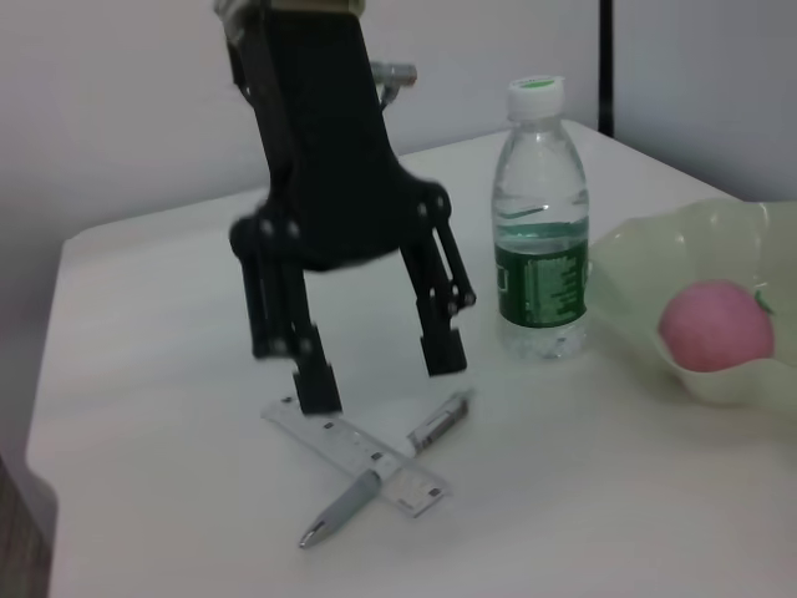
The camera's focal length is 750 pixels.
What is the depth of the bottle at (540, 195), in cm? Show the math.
Real size ≈ 17.5 cm
Endpoints: (540, 77), (540, 356)
Size in pixels = 356 - 77 = 279 px
Depth = focal length · real size / size in pixels = 750 · 17.5 / 279 = 47.0 cm
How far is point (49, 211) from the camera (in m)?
0.802
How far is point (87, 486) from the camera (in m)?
0.448
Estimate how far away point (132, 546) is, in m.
0.401
